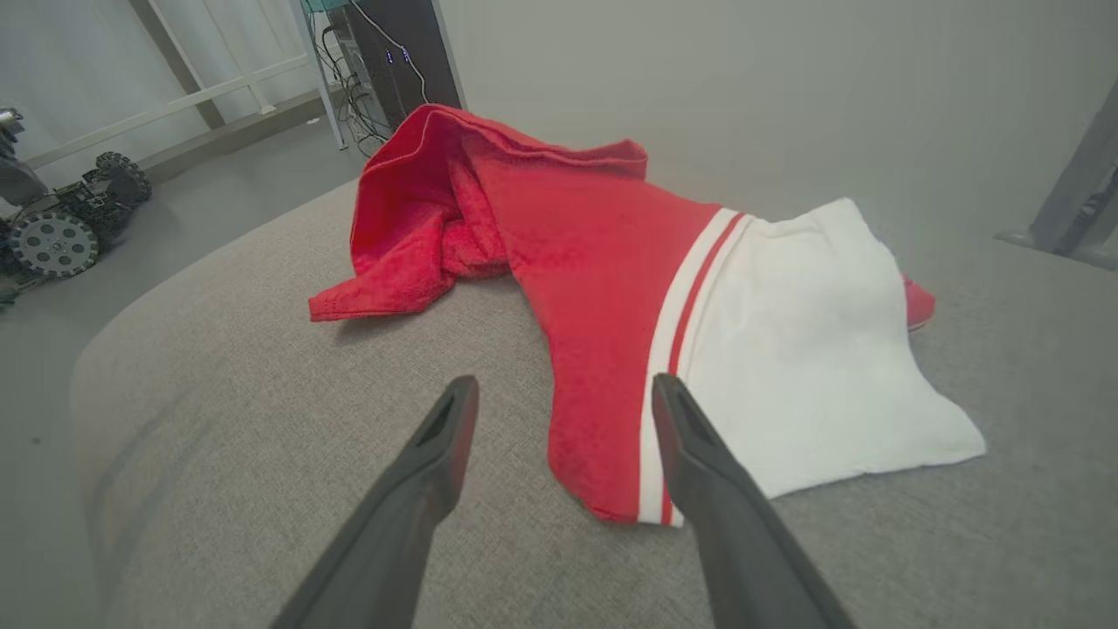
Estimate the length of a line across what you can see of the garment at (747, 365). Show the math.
Actual size ≈ 33.7 cm
Opposite edges: (352, 257), (973, 427)
Size in pixels = √((973 - 352)² + (427 - 257)²) = 644 px
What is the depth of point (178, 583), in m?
0.168
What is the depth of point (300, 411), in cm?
21.9
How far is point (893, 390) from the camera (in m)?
0.177
